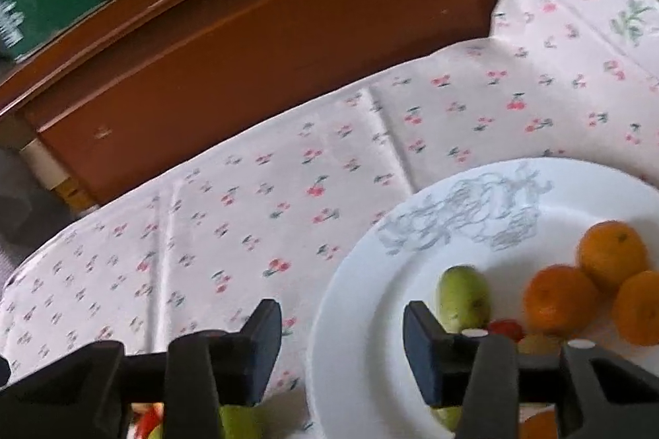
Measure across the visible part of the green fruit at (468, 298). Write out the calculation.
True span ≈ 2.6 cm
Endpoints: (436, 300), (490, 297)
Apparent span = √((490 - 436)² + (300 - 297)²) = 54 px
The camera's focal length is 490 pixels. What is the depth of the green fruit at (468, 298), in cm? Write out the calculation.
Depth = focal length × true span / apparent span = 490 × 2.6 / 54 = 23.6 cm
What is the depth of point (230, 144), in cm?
43.3
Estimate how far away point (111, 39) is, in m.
0.346
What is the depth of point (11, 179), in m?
0.567
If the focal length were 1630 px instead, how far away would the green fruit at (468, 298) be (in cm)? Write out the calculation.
Depth = focal length × true span / apparent span = 1630 × 2.6 / 54 = 78.5 cm
